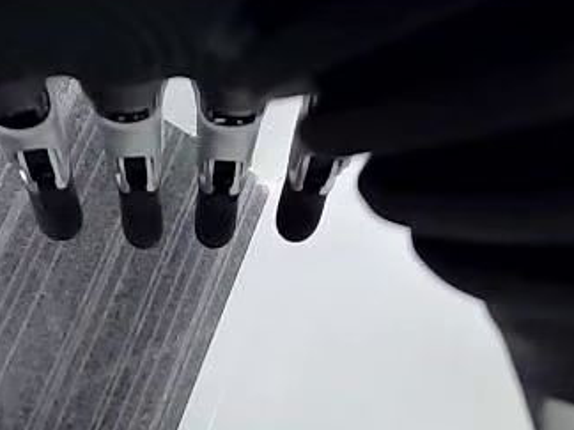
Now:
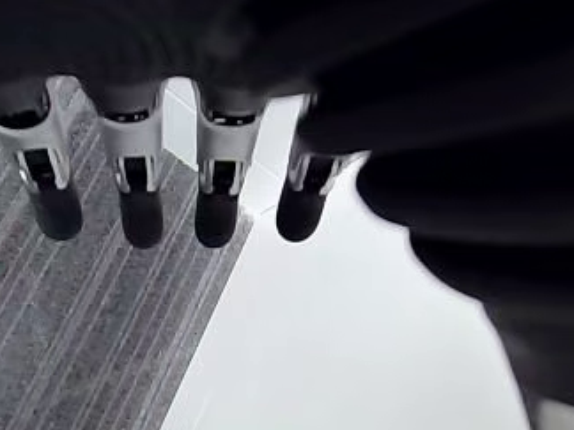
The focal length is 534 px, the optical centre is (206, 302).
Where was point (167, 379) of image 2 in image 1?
[188, 361]
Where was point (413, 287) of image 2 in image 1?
hidden
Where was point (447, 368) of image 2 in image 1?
[466, 330]
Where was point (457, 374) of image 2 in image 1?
[477, 335]
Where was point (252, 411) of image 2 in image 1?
[270, 389]
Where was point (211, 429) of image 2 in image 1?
[232, 410]
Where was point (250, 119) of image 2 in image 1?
on the gripper
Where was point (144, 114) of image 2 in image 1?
on the gripper
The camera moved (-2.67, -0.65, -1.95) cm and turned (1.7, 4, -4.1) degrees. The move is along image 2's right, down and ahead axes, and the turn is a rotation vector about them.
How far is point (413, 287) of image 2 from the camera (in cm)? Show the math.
In image 1: hidden, so can't triangulate
Estimated depth ≈ 42.2 cm
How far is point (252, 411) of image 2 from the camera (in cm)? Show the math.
In image 1: (270, 389)
Lens distortion: small
Without the rotation = (270, 389) rotated by (-1.7, -4, 4.1) degrees = (226, 408)
Parallax in x = 226 − 252 = -26 px
Pixels from centre = 226 − 206 = 20 px
Depth = (focal length × move right − pixels from centre × move ahead) ÷ parallax = (534 × (-2.67) − 20 × (-1.95)) ÷ (-26) = (-1425.78 − (-39)) ÷ (-26) = -1386.78 ÷ (-26) = 53.3 cm
